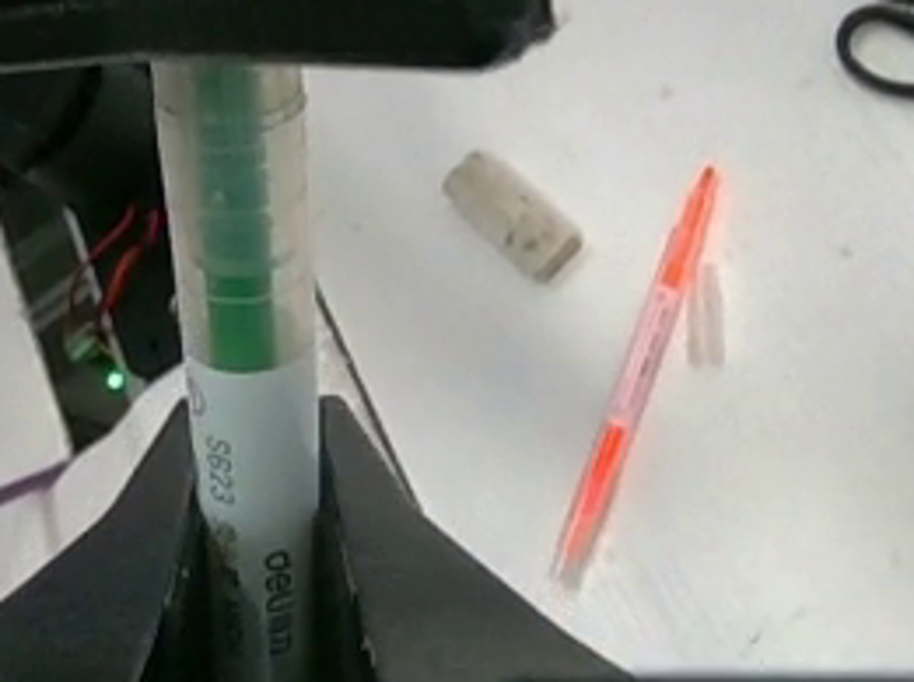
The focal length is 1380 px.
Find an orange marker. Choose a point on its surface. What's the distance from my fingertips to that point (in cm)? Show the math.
Where the fingertips would meet: at (270, 383), depth ≈ 14.9 cm
Orange marker: at (681, 267), depth ≈ 45.0 cm
Forward = object depth - fingertip depth = 45.0 - 14.9 = 30.1 cm
Right of the fingertips ≈ 13.1 cm
Down from the fingertips ≈ -0.1 cm
Straight-line distance = sqrt(forward^2 + right^2 + down^2) = sqrt(30.1^2 + 13.1^2 + (-0.1)^2) = 32.8 cm
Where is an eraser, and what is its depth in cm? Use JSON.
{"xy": [492, 197], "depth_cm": 49.0}
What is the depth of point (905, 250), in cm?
41.8
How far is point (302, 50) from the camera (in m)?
0.065
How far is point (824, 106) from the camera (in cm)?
44.7
